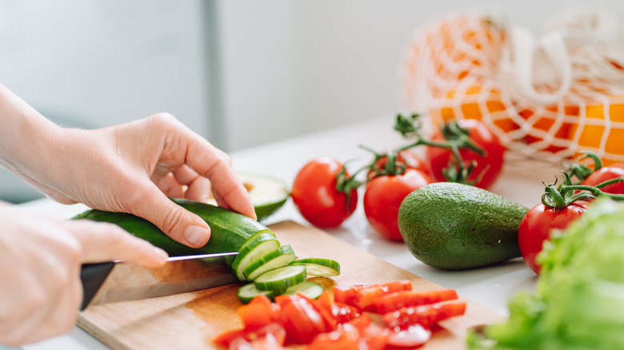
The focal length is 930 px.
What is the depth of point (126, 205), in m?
0.692
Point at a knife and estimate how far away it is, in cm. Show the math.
Pixel: (154, 279)
Endpoints: (83, 287), (230, 269)
Span in pixels = sqrt((230 - 83)^2 + (287 - 269)^2) = 148 px
Actual span ≈ 10.3 cm
Distance = focal length * actual span / span in pixels = 930 * 10.3 / 148 = 64.7 cm
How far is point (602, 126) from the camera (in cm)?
81.5
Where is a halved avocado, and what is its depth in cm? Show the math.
Pixel: (264, 193)
Endpoints: (237, 174), (283, 204)
Span in pixels = sqrt((283 - 237)^2 + (204 - 174)^2) = 55 px
Actual span ≈ 4.8 cm
Distance = focal length * actual span / span in pixels = 930 * 4.8 / 55 = 81.2 cm
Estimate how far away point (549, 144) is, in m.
0.873
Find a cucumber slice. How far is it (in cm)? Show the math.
Pixel: (281, 278)
Endpoints: (255, 284), (305, 272)
Span in pixels = sqrt((305 - 255)^2 + (284 - 272)^2) = 51 px
Actual span ≈ 3.5 cm
Distance = focal length * actual span / span in pixels = 930 * 3.5 / 51 = 63.8 cm
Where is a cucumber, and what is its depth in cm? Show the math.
Pixel: (213, 215)
Endpoints: (74, 218), (269, 231)
Span in pixels = sqrt((269 - 74)^2 + (231 - 218)^2) = 195 px
Actual span ≈ 14.6 cm
Distance = focal length * actual span / span in pixels = 930 * 14.6 / 195 = 69.6 cm
